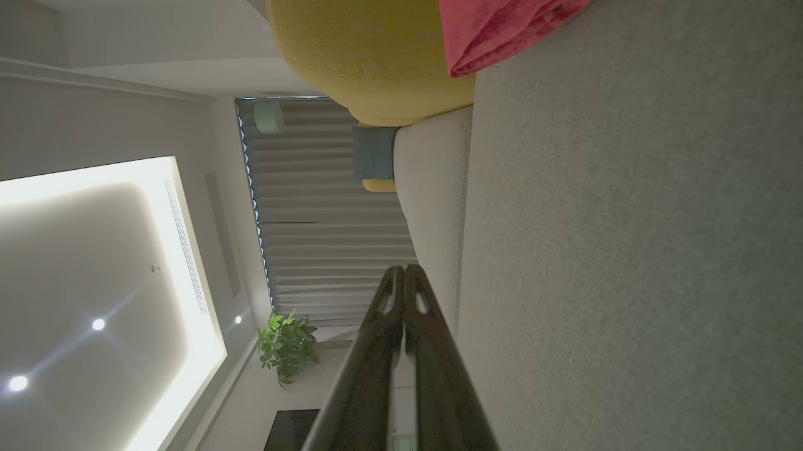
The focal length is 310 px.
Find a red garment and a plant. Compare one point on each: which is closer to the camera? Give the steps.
Red garment: pixel (492, 27), depth ~ 17.1 cm
Plant: pixel (285, 339), depth ~ 349.4 cm
Comparison: 17.1 < 349.4
Closer to the camera: red garment
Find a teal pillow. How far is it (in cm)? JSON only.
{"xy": [377, 149], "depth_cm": 273.0}
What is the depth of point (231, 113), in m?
3.38
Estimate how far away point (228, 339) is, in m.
3.78
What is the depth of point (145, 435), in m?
2.55
